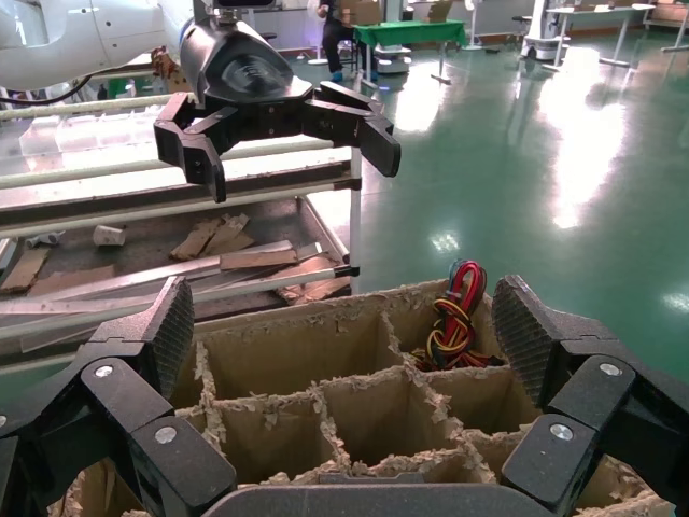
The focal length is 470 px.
Please estimate how far pixel (390, 211) lies from pixel (292, 335). (in m) Just the number.
2.41

Please estimate how far pixel (101, 155) lies from pixel (391, 296). (in m) Just the number.
1.06

Please estimate how far pixel (439, 24) lies from pixel (80, 334). (in m) Just the number.
5.35

At what distance from the camera does pixel (292, 335) appear (m)? Just the number.
0.47

Let me know the depth of pixel (80, 334). (in m) Just the number.
1.30

checking depth order, pixel (276, 150) or pixel (439, 24) nearer the camera?
pixel (276, 150)

Compare pixel (101, 155) with pixel (391, 296): which one is closer to the camera?
pixel (391, 296)

